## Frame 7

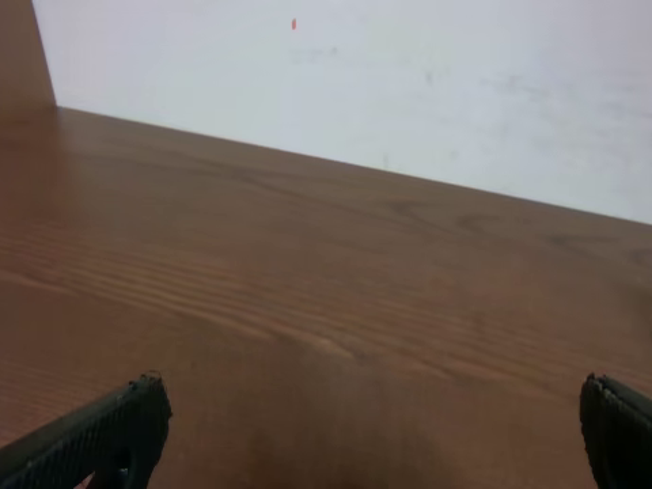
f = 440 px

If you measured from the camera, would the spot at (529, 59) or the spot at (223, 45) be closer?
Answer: the spot at (529, 59)
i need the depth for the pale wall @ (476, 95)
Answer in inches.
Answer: 20.6 inches
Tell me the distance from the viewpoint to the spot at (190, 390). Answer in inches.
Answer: 11.4 inches
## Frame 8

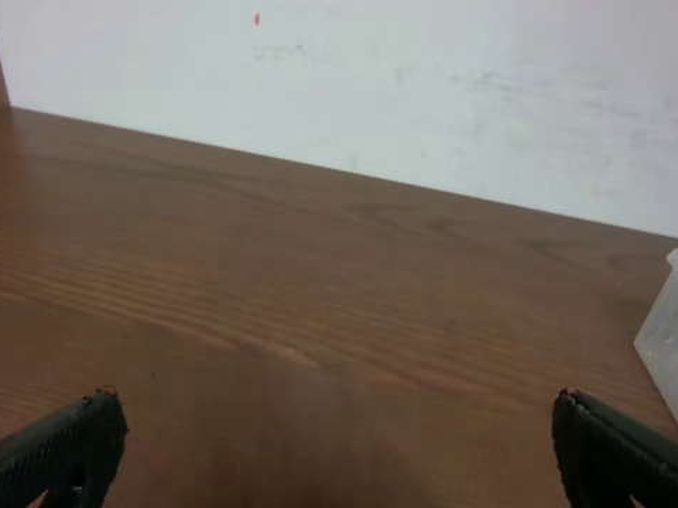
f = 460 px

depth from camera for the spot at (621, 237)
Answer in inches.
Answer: 22.5 inches
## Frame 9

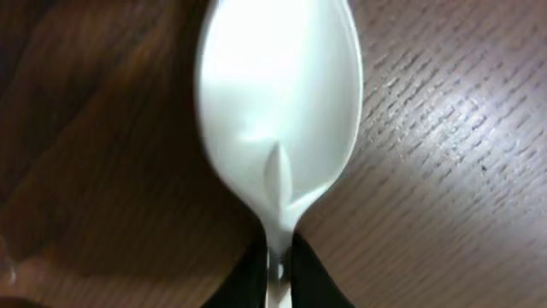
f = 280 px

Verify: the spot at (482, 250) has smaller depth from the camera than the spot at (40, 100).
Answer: no
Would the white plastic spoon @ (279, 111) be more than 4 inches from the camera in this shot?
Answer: no
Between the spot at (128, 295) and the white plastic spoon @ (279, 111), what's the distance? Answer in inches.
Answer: 3.6 inches
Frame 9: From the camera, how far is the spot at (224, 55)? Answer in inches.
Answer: 2.8 inches
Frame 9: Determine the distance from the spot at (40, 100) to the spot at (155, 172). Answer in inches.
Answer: 1.4 inches
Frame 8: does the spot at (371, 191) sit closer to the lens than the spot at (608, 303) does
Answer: no
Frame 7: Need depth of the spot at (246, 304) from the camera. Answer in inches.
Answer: 14.2 inches
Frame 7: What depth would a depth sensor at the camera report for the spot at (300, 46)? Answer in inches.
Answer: 21.6 inches
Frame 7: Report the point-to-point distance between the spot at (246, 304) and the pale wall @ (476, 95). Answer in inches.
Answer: 14.7 inches
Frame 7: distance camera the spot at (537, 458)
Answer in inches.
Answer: 10.3 inches
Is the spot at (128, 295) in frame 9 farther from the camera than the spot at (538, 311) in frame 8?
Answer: no
